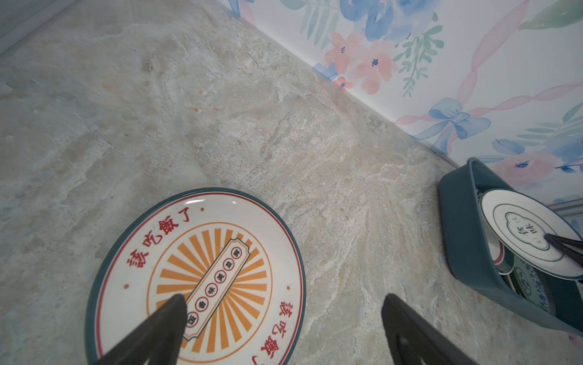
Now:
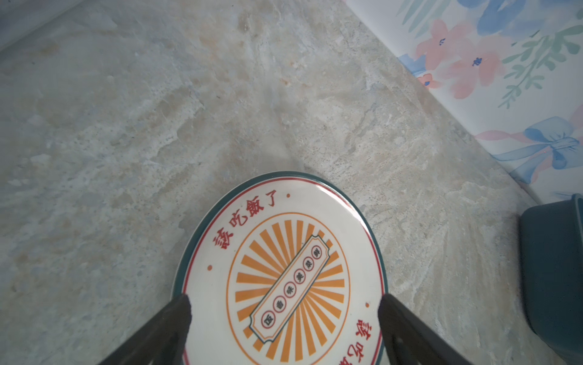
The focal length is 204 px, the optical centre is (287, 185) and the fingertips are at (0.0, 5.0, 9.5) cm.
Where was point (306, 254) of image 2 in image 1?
[226, 256]
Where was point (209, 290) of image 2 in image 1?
[127, 306]
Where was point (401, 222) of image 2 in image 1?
[322, 211]
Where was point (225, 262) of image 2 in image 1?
[142, 279]
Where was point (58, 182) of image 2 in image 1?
out of view
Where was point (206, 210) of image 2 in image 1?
[117, 237]
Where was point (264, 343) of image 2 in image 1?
[189, 341]
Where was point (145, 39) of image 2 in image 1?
[44, 96]
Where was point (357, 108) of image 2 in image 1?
[271, 120]
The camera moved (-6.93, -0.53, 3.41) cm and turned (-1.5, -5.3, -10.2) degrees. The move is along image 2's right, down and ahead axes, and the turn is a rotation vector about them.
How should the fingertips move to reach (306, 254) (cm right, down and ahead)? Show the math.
Same point in image 1: (226, 256)
Lens distortion: small
With the camera's turn undone = (226, 256) rotated by (1.5, 5.3, 10.2) degrees = (236, 239)
Parallax in x = 236 - 306 = -70 px
Pixels from centre = 236 - 287 = -51 px
Depth = (focal length * move right - pixels from centre * move ahead) / parallax = (204 * (-6.93) - (-51) * 3.41) / (-70) = (-1413.72 - (-173.91)) / (-70) = -1239.81 / (-70) = 17.7 cm
Right of the camera ≈ 1.7 cm
Down from the camera ≈ 5.6 cm
Offset = (right, down, depth) - fingertips = (1.7, 5.6, 17.7) - (0.0, 5.0, 9.5) = (1.7, 0.6, 8.2) cm
If I closed now, would that point be between the fingertips? no
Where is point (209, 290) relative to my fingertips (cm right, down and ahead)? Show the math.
Same point in image 1: (127, 306)
Lens distortion: small
With the camera's turn undone = (127, 306) rotated by (1.5, 5.3, 10.2) degrees = (141, 265)
Parallax in x = 141 - 209 = -68 px
Pixels from centre = 141 - 287 = -146 px
Depth = (focal length * move right - pixels from centre * move ahead) / parallax = (204 * (-6.93) - (-146) * 3.41) / (-68) = (-1413.72 - (-497.86)) / (-68) = -915.86 / (-68) = 13.5 cm
Right of the camera ≈ -5.1 cm
Down from the camera ≈ 6.4 cm
Offset = (right, down, depth) - fingertips = (-5.1, 6.4, 13.5) - (0.0, 5.0, 9.5) = (-5.1, 1.4, 4.0) cm
If I closed now, would that point be between the fingertips? no
